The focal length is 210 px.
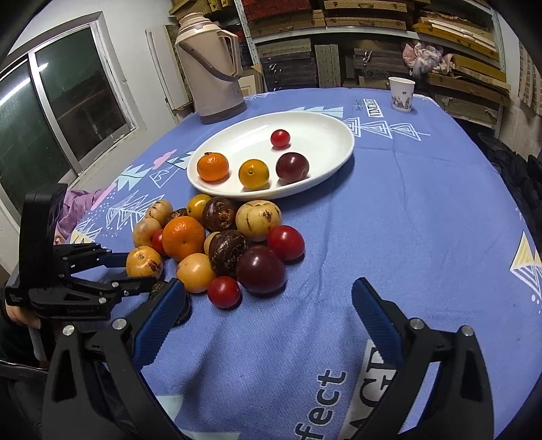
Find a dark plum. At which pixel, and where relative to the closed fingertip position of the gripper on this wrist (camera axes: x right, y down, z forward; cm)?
(259, 268), offset (-0.7, -0.3, 2.2)

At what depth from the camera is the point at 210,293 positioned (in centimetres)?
16.0

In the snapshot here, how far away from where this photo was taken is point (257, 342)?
0.140 meters

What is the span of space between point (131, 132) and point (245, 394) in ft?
5.404

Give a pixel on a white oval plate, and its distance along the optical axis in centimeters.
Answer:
[325,125], 32.5 centimeters

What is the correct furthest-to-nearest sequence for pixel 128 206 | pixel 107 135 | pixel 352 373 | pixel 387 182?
pixel 107 135
pixel 128 206
pixel 387 182
pixel 352 373

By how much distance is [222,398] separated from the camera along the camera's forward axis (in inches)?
4.27

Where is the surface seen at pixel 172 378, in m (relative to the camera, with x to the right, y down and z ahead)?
(-0.078, 0.128, 0.122)

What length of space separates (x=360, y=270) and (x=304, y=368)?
0.093 m

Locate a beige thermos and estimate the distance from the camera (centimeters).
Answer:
(212,71), 44.0 centimeters

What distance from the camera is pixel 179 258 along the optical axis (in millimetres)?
195

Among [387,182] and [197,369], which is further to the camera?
[387,182]

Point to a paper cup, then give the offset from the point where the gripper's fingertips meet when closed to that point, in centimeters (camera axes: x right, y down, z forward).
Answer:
(401, 93), offset (32.4, -35.2, 22.5)

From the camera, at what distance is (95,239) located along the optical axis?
298 millimetres

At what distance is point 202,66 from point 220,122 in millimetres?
187

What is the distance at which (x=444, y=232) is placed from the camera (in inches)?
6.22

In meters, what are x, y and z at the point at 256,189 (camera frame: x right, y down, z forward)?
(-0.014, -0.042, 0.257)

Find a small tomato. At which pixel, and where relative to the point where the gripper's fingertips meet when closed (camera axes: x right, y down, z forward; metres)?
(223,292), offset (-0.037, 0.019, 0.027)

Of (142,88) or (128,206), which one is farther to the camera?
(142,88)

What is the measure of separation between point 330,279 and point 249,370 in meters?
0.099

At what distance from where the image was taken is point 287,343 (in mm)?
135

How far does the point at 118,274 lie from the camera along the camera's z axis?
0.222 meters
